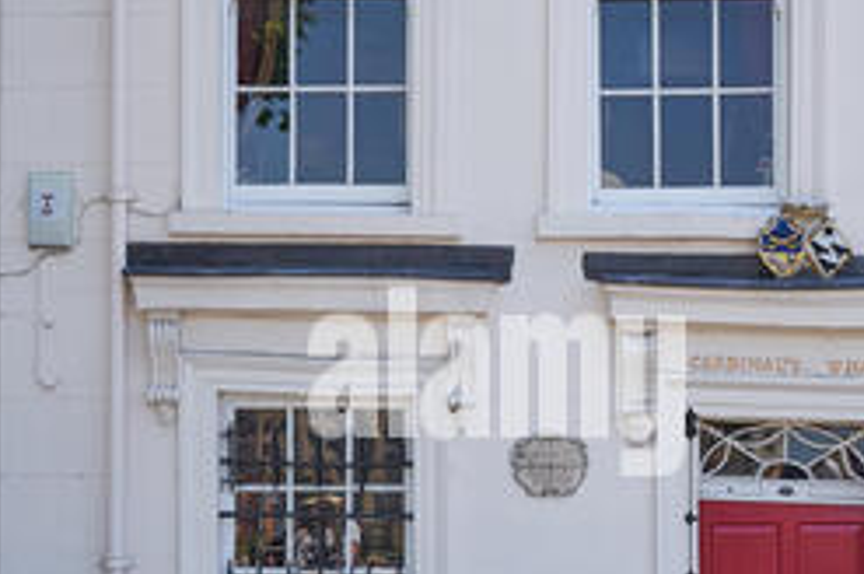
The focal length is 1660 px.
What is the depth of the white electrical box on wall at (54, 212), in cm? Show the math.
Edges: (52, 171), (51, 251)
Real span ~ 40.9 cm
Span in the image = sqrt((52 - 51)**2 + (251 - 171)**2) = 80 px
Depth = focal length * real span / span in the image = 1660 * 40.9 / 80 = 848.7 cm
